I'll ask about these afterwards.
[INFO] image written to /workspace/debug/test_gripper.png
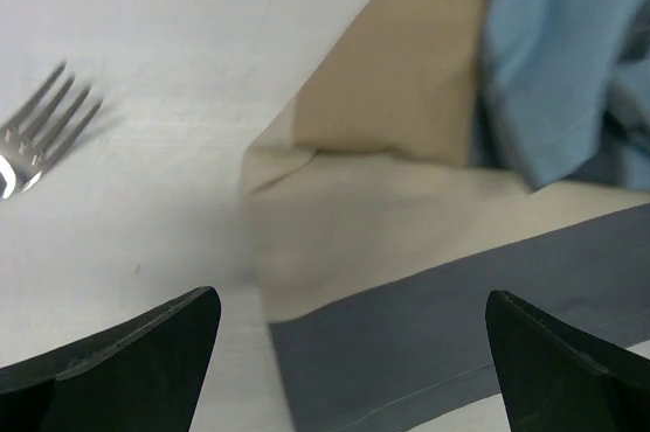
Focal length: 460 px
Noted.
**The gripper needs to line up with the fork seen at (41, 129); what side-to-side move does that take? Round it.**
Left 0.14 m.

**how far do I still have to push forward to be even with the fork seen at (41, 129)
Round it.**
0.08 m.

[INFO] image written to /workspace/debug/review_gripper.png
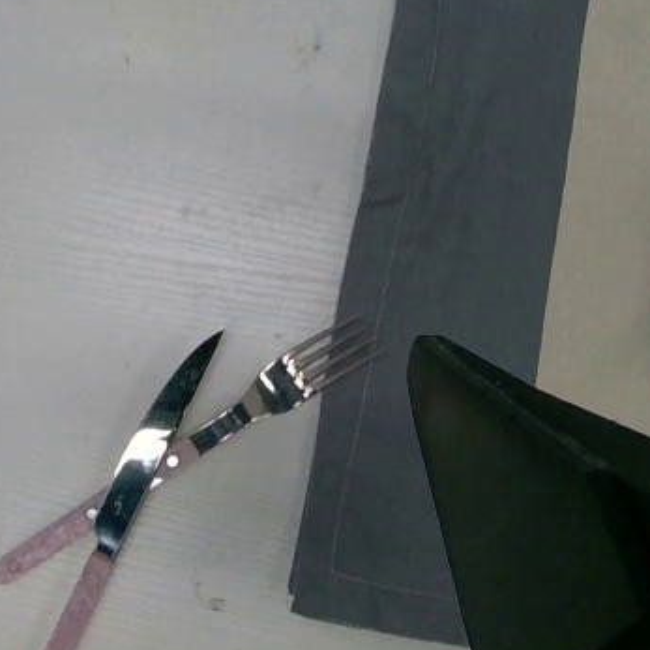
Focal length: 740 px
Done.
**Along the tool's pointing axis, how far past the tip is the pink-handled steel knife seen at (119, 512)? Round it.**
0.05 m.

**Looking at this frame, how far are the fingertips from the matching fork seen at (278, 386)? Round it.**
0.21 m.

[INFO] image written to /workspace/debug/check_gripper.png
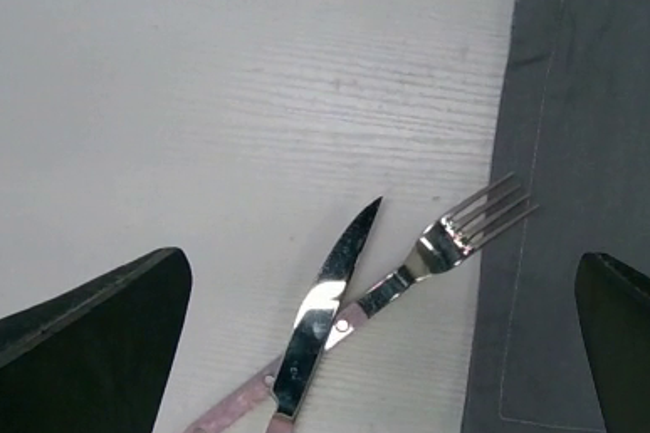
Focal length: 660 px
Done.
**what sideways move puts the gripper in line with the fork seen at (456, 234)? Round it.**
Right 0.03 m.

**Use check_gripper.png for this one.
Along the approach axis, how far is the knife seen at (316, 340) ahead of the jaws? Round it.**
0.07 m.

